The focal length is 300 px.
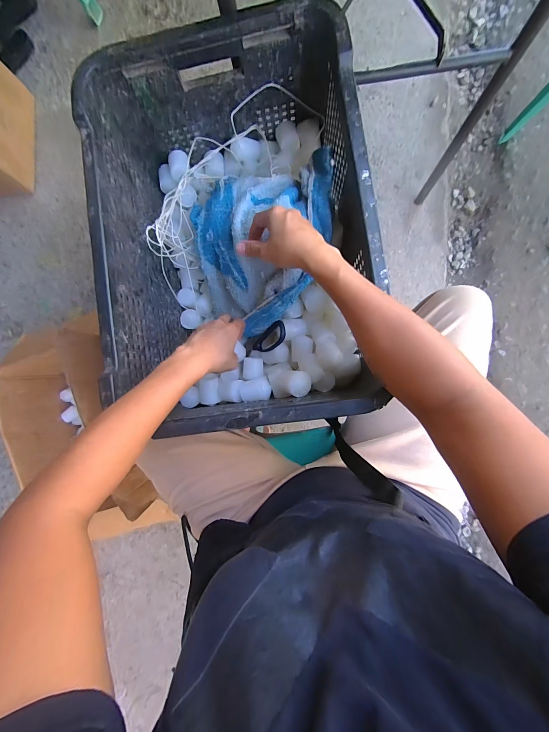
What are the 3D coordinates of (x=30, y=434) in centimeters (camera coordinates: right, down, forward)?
(-68.1, 19.1, 83.8)

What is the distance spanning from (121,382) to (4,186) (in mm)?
1144

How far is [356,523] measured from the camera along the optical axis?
0.825 feet

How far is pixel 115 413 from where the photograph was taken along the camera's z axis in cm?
30.8

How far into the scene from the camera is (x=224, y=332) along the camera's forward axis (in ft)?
1.45

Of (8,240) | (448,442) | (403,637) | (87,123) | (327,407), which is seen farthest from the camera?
(8,240)

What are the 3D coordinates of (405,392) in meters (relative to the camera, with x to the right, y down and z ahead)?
(0.130, 0.026, 0.298)

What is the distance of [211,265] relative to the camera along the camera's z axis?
1.771ft

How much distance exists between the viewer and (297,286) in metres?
0.46

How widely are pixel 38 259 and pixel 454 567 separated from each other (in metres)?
1.40

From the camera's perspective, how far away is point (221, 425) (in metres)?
0.36

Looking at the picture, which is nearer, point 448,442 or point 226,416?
point 448,442

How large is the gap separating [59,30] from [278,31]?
1.31 metres

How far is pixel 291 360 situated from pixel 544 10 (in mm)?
640

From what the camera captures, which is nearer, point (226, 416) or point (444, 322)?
point (226, 416)

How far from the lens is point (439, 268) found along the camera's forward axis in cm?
91.2

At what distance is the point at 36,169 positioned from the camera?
1.07 metres

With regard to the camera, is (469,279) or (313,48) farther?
(469,279)

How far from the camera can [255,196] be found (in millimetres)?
468

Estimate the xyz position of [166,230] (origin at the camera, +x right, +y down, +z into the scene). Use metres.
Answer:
(-0.193, -0.243, 0.538)

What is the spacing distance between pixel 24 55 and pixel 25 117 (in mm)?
247

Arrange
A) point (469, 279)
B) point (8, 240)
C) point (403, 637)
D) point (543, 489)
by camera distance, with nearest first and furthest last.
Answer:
point (403, 637)
point (543, 489)
point (469, 279)
point (8, 240)

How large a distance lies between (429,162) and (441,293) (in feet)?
2.34
